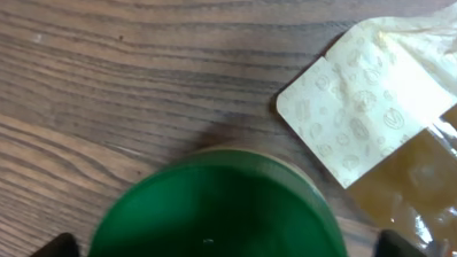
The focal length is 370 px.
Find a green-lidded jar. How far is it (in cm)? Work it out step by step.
Position in the image: (217, 254)
Edge pixels: (94, 238), (341, 238)
Apparent size = 341 - 94 = 247 px
Actual size ≈ 5.5 cm
Depth = focal length × actual size / apparent size = 370 × 5.5 / 247 = 8.2 cm
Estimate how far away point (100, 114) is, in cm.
18.1
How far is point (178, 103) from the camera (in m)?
0.174
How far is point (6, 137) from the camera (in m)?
0.192
